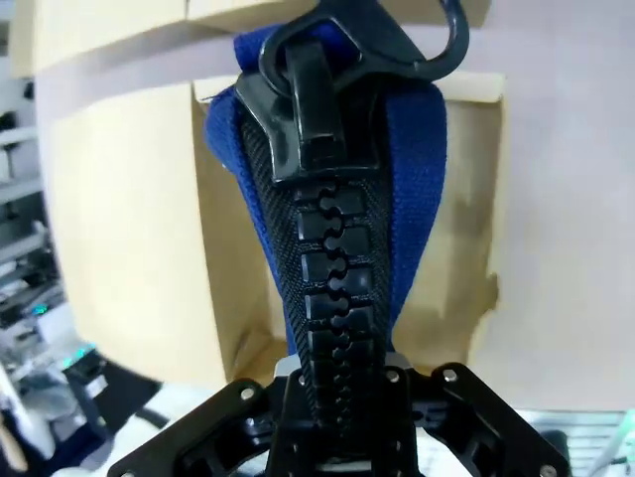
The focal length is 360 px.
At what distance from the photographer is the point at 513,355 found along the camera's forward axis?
0.276 meters

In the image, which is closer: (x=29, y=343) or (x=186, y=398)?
(x=186, y=398)

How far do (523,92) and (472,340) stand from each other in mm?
204

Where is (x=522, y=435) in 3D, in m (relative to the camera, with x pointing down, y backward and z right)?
(0.048, -0.072, 0.052)

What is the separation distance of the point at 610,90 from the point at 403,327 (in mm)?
261

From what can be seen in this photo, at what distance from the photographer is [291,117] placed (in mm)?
70

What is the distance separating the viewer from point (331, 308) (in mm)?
74

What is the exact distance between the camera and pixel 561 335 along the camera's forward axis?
255mm

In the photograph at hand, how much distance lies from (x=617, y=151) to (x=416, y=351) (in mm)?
241

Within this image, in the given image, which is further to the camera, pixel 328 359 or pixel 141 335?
pixel 141 335

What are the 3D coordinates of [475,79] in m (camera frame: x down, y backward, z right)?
(-0.082, -0.151, 0.077)

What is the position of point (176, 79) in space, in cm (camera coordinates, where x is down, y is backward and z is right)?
(-15.6, -29.3, -13.2)

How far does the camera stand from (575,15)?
171 mm

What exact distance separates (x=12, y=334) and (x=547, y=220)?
2.452 meters

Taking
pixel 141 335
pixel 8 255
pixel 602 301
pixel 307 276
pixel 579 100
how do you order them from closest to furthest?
pixel 307 276 → pixel 579 100 → pixel 602 301 → pixel 141 335 → pixel 8 255

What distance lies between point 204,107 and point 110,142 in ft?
0.291

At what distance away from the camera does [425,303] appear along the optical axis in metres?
0.288

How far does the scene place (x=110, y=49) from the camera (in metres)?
0.307

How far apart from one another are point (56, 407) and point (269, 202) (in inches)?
102.41

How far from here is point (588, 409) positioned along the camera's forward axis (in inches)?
10.42

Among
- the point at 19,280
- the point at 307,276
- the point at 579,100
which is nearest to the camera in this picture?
the point at 307,276

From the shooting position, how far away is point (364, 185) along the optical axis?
0.070 m
